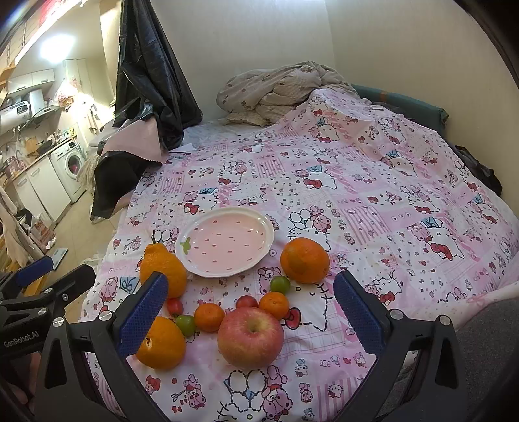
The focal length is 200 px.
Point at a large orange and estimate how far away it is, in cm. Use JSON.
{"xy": [303, 260], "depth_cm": 28.2}
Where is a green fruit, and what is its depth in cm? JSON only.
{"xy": [280, 283], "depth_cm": 29.1}
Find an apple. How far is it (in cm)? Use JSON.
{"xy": [251, 337], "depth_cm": 18.5}
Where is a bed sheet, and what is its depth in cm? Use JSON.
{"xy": [346, 175], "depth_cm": 52.5}
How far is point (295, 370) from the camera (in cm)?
18.6
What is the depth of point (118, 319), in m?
0.07
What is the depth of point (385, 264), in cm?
28.4
